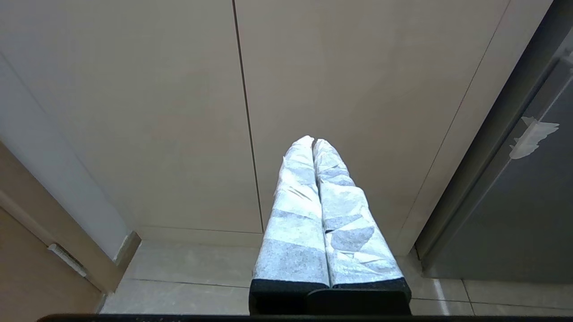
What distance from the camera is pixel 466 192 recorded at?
2.393 ft

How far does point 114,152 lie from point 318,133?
1.720 ft

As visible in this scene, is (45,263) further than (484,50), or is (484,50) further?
(45,263)

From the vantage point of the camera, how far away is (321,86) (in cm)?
59.4

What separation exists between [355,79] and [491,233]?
584 mm

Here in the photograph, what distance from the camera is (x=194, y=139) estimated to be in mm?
717

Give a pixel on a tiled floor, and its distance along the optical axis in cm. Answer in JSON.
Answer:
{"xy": [202, 277], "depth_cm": 101.3}

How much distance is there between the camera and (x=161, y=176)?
823 millimetres

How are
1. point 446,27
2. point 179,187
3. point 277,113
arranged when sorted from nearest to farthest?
point 446,27 → point 277,113 → point 179,187

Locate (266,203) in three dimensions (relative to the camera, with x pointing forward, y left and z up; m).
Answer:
(0.883, 0.056, -0.128)

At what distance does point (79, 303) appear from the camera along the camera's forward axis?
0.831 meters

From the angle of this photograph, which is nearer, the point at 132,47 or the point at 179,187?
the point at 132,47

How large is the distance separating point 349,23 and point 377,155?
0.332 m

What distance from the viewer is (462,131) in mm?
653

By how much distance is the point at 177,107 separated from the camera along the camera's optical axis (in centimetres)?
65.0

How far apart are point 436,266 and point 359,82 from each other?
0.692 meters

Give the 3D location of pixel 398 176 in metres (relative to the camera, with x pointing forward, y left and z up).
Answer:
(0.765, -0.296, -0.041)

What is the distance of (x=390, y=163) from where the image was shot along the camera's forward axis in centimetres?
73.5
